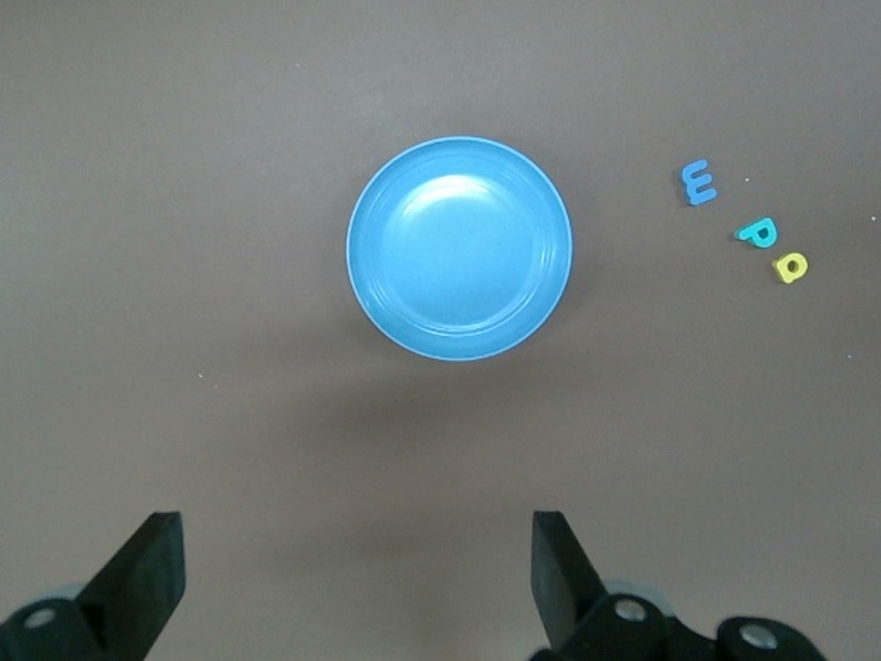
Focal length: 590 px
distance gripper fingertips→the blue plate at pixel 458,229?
39.6 centimetres
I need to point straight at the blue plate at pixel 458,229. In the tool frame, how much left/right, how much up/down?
6.5 centimetres right; 9.4 centimetres up
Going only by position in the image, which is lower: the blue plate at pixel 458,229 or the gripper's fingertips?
the gripper's fingertips
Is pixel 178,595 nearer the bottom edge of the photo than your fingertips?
yes
